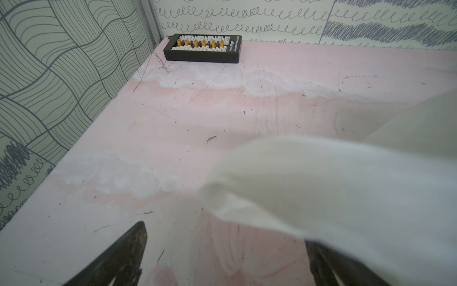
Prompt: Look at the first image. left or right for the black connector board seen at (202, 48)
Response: left

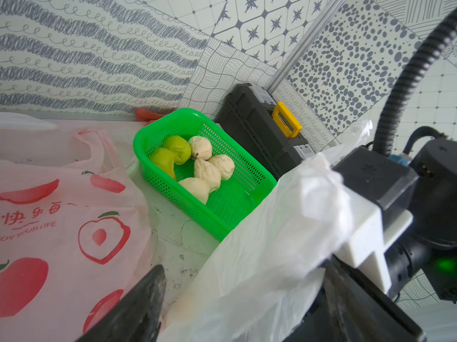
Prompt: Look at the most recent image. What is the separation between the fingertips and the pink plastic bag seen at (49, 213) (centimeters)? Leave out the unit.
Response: 29.9

